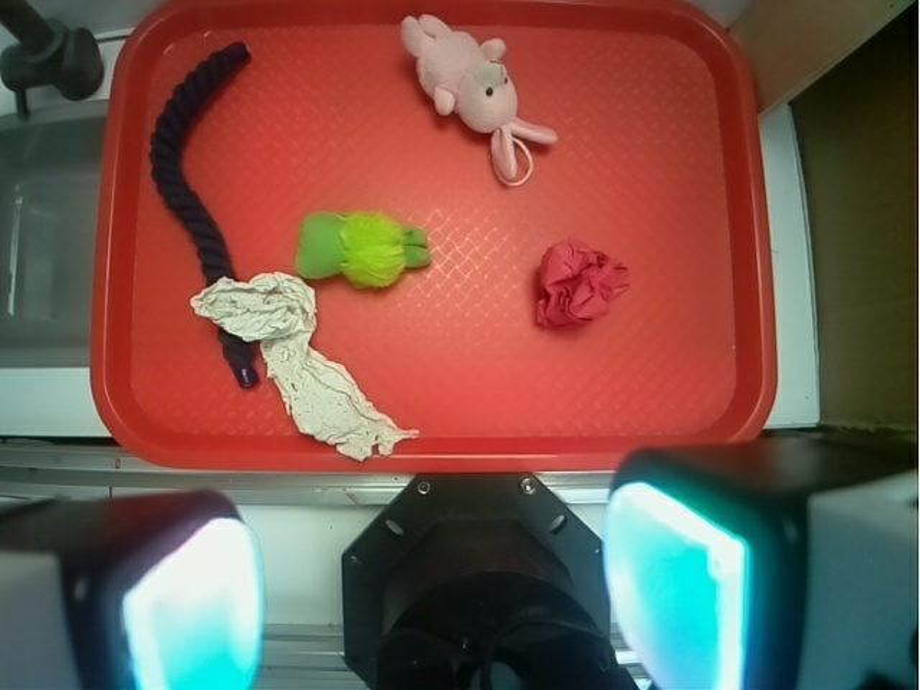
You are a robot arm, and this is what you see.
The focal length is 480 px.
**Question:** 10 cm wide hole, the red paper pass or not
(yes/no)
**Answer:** Yes

